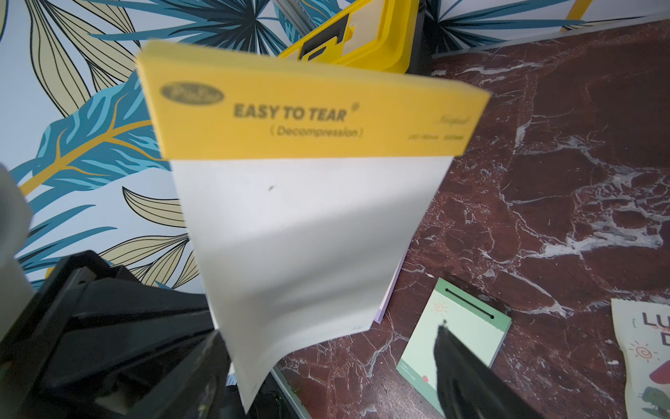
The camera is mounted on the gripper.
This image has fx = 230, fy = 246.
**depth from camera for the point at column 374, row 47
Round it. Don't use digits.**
Thirty-six centimetres.

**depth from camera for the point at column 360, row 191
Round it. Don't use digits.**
Eight centimetres.

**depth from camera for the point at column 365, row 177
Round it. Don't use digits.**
Eight centimetres.

